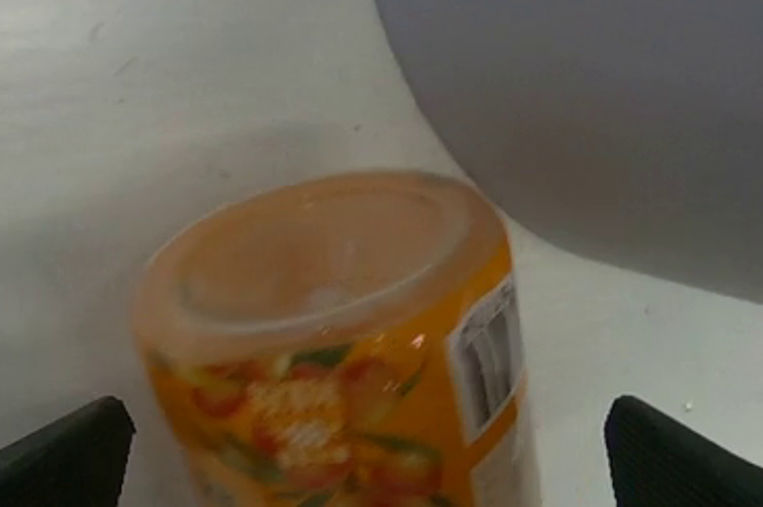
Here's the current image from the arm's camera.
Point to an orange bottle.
(347, 442)

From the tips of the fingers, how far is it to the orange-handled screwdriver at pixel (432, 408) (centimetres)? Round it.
No orange-handled screwdriver visible

